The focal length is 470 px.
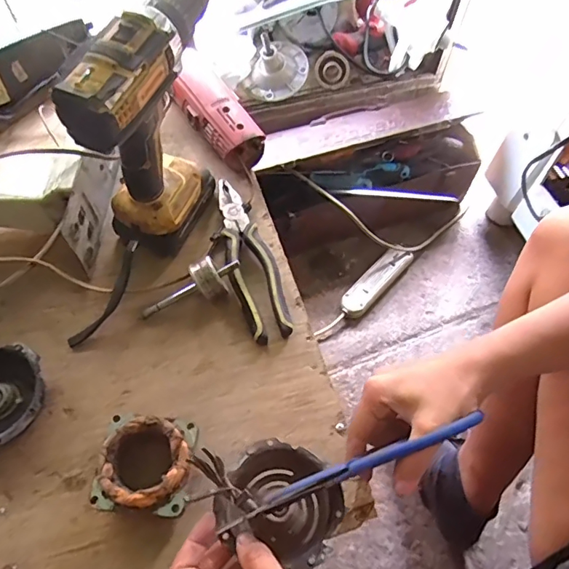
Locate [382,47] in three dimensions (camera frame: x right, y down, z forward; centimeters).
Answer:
(17.5, -42.4, 84.7)

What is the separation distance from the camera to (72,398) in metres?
0.43

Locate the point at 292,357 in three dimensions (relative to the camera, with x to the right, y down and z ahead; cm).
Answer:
(0.8, 7.1, 46.1)

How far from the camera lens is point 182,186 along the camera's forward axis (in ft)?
1.60

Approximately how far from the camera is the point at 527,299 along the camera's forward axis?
0.45 metres

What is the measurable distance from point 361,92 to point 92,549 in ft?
2.60

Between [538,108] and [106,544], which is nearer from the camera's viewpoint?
[106,544]

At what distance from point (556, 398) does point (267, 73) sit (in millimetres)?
664

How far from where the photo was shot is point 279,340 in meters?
0.47

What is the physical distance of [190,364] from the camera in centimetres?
45.3

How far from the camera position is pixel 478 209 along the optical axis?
0.96 m

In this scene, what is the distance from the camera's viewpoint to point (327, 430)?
42.9 centimetres

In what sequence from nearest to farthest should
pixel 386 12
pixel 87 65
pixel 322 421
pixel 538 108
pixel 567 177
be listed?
pixel 87 65
pixel 322 421
pixel 538 108
pixel 386 12
pixel 567 177

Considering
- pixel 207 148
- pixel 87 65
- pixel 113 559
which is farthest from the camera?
pixel 207 148

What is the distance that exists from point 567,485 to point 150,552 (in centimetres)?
36.4

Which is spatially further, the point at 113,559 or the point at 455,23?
the point at 455,23

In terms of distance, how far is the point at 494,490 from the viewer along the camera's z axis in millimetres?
561

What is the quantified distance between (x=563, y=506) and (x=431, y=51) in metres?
0.71

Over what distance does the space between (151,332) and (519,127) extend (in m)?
0.70

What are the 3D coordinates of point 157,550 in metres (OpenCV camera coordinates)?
(-0.101, 0.211, 0.375)

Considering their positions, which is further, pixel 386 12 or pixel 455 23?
pixel 386 12

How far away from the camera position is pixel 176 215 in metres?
0.48

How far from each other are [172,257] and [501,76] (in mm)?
622
